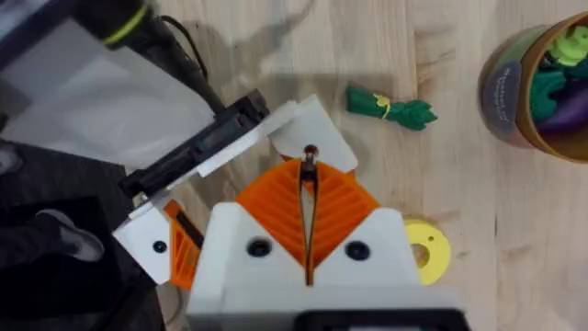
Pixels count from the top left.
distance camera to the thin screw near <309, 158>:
19 cm
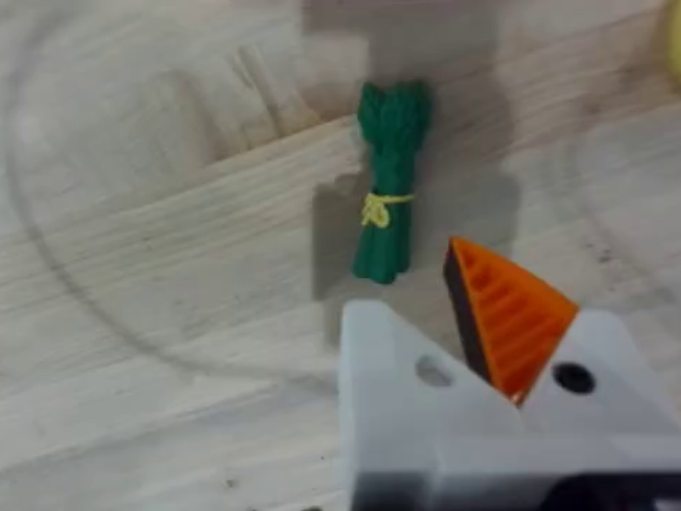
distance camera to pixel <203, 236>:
27 cm
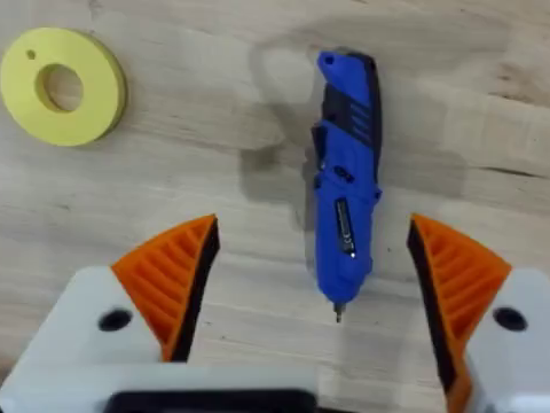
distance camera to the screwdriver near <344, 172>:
32 cm
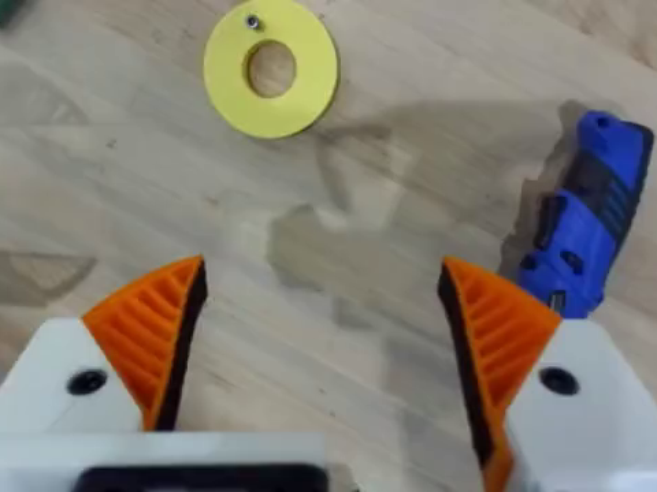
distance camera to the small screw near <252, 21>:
32 cm
